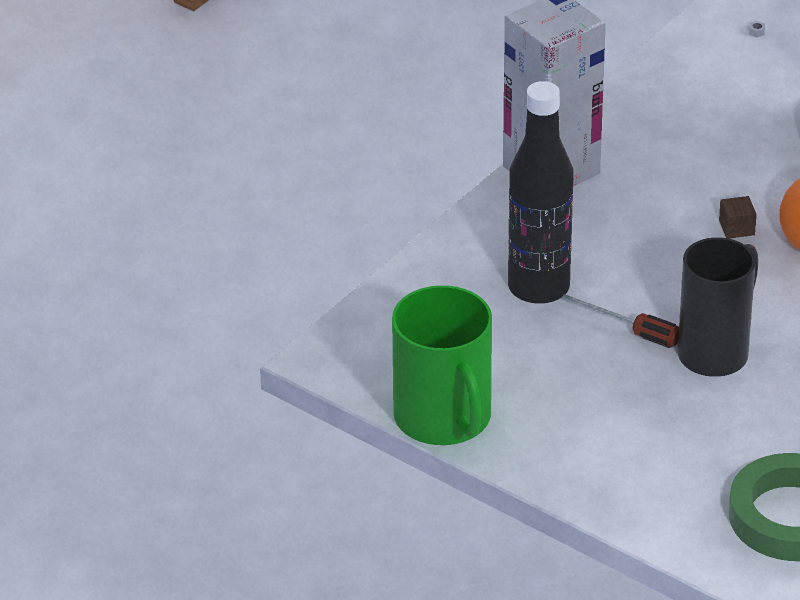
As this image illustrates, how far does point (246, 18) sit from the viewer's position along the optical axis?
5.148 metres

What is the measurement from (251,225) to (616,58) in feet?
2.198

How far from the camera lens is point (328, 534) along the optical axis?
427.9 cm

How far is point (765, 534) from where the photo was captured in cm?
291.6

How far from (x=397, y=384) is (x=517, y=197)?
0.742 feet

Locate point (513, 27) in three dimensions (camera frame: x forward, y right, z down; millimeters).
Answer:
(3231, 110, -264)

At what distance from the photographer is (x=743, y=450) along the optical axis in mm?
3033

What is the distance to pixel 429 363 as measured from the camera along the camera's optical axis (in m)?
2.980

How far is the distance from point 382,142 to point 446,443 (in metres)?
1.901

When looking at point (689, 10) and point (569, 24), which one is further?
point (689, 10)

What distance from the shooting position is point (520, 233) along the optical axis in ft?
10.323

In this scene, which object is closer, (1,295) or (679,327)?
(679,327)

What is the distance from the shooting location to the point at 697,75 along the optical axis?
3470 mm

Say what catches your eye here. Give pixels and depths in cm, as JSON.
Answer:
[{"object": "box", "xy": [564, 62], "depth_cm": 321.8}, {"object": "screwdriver", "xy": [642, 325], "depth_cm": 313.8}]

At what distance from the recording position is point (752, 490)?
2.963 meters

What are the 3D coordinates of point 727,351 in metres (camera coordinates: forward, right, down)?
(3.092, 0.304, 0.048)

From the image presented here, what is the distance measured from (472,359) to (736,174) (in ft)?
1.583

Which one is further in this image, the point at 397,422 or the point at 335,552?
the point at 335,552
